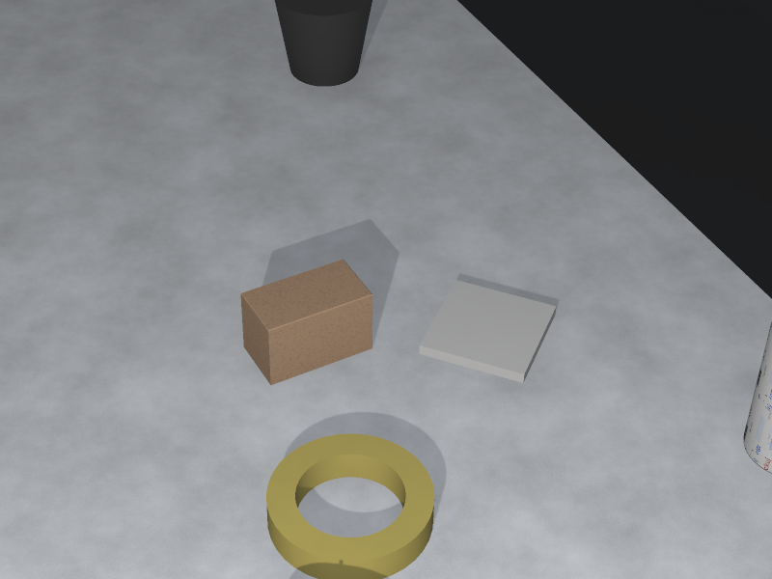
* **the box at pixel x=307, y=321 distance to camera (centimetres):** 113.4
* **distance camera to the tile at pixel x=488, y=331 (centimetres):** 119.4
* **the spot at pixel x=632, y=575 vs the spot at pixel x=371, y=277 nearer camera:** spot at pixel x=632, y=575
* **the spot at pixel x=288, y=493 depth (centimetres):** 104.2
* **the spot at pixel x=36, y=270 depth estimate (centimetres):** 125.4
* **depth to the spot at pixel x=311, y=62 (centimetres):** 144.9
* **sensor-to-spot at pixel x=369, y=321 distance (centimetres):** 116.8
